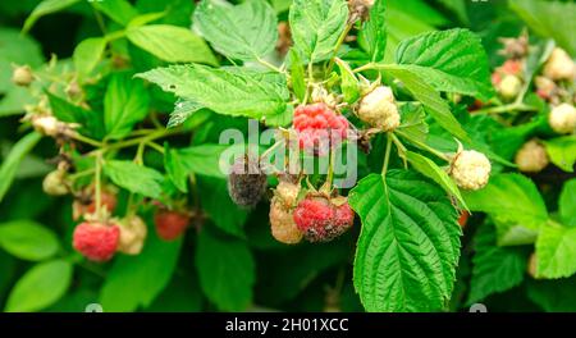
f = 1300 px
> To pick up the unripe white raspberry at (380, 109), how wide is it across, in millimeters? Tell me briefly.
Probably around 15 mm.
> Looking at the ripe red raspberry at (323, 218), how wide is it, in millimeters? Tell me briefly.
Roughly 21 mm.
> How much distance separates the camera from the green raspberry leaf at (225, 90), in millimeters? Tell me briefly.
450 mm from the camera.
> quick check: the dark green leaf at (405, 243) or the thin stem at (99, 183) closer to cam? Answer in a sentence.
That would be the dark green leaf.
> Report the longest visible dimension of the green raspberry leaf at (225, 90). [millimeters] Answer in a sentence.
My estimate is 52 mm.
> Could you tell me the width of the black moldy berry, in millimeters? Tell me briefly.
Maybe 14 mm.
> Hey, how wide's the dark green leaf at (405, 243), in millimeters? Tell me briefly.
Close to 38 mm.
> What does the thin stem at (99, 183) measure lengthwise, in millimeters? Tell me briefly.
Maybe 28 mm.
